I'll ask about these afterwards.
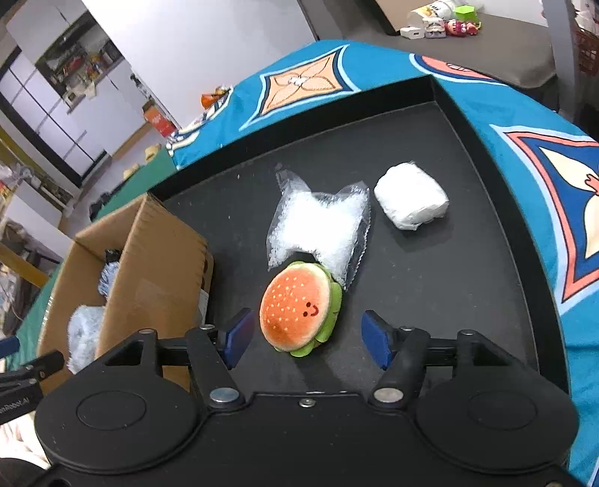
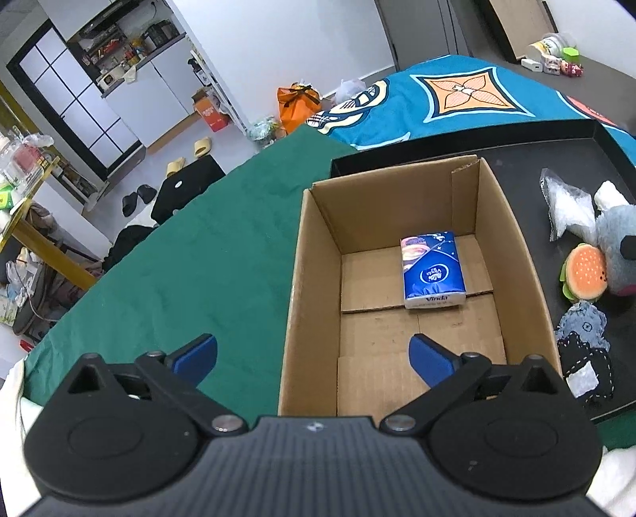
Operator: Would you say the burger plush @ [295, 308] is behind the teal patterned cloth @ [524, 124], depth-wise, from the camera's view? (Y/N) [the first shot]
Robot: N
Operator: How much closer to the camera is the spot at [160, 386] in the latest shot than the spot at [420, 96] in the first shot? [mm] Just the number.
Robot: 172
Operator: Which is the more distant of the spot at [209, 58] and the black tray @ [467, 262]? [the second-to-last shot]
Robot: spot at [209, 58]
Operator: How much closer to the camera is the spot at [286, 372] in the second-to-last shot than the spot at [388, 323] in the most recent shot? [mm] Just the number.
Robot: 73
